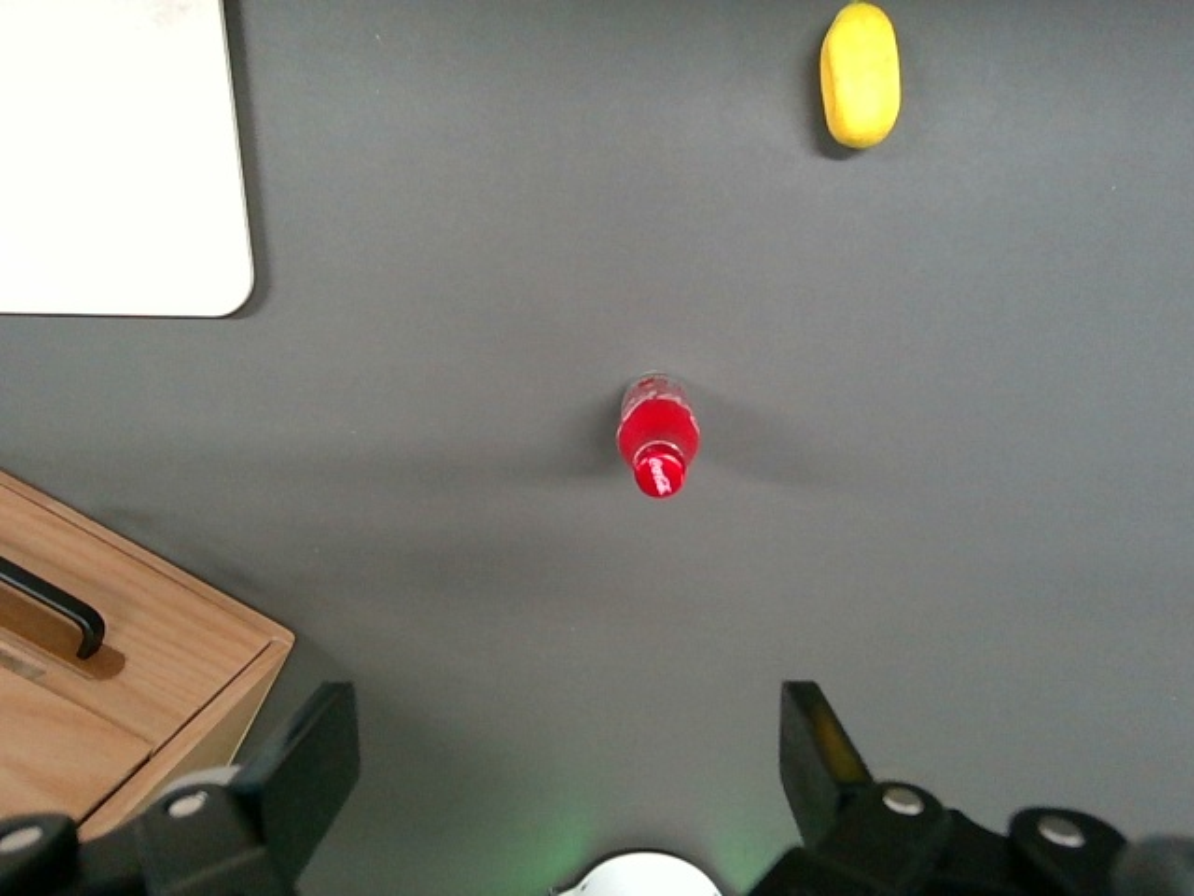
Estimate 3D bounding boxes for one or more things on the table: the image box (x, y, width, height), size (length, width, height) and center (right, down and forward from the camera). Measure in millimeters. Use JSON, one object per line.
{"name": "red bottle", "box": [618, 373, 82, 125], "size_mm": [44, 43, 195], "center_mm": [39, -23, 469]}

